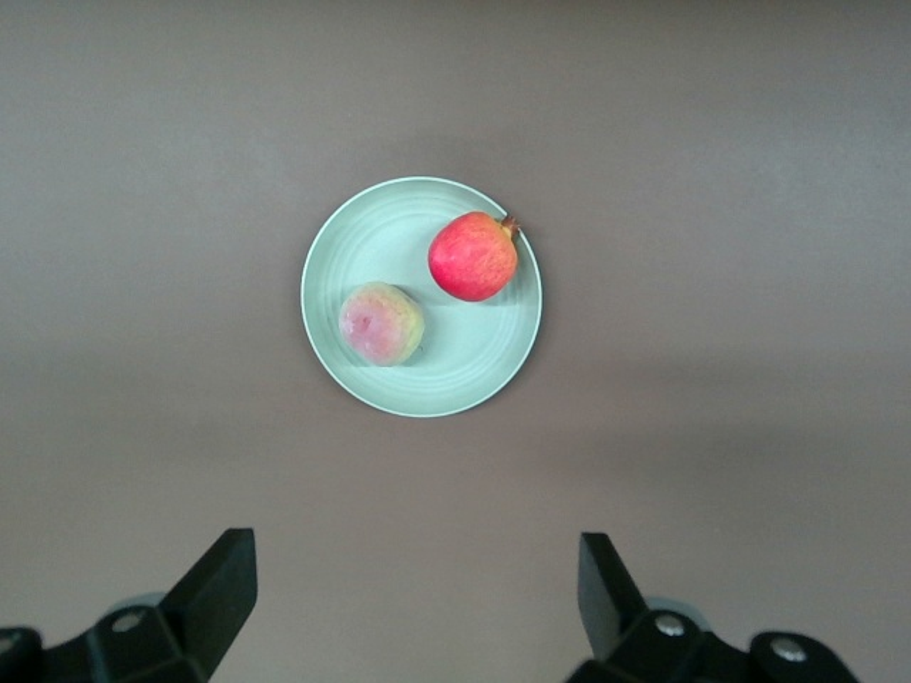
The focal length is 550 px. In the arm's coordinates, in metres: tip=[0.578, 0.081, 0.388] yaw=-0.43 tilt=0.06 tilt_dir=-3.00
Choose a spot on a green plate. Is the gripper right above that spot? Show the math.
Green plate: at (476, 345)
Spot straight below the gripper: (463, 347)
Offset right in the image: about 0.012 m
Offset up in the image: about 0.002 m
Image right, in the arm's axes = (cos(yaw), sin(yaw)) = (cos(-0.43), sin(-0.43)) = (0.909, -0.417)
Image up, in the arm's axes = (-sin(yaw), cos(yaw)) = (0.417, 0.909)
Move = offset right * image right + offset up * image up = 0.012 * (0.909, -0.417) + 0.002 * (0.417, 0.909) = (0.012, -0.003) m
Goal = tip + move = (0.578, 0.081) + (0.012, -0.003) = (0.590, 0.078) m
Length of the move = sqrt(0.012^2 + (-0.003)^2) = 0.012 m
Lined up (within 0.02 m)? 0.012 < 0.02, so yes
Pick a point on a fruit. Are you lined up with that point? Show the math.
Fruit: at (473, 259)
Spot straight below the gripper: (463, 347)
Offset right in the image: about 0.012 m
Offset up in the image: about 0.085 m
Image right, in the arm's axes = (cos(yaw), sin(yaw)) = (cos(-0.43), sin(-0.43)) = (0.909, -0.417)
Image up, in the arm's axes = (-sin(yaw), cos(yaw)) = (0.417, 0.909)
Move = offset right * image right + offset up * image up = 0.012 * (0.909, -0.417) + 0.085 * (0.417, 0.909) = (0.046, 0.072) m
Goal = tip + move = (0.578, 0.081) + (0.046, 0.072) = (0.624, 0.153) m
Length of the move = sqrt(0.046^2 + 0.072^2) = 0.085 m
Lined up (within 0.02 m)? 0.085 >= 0.02, so no
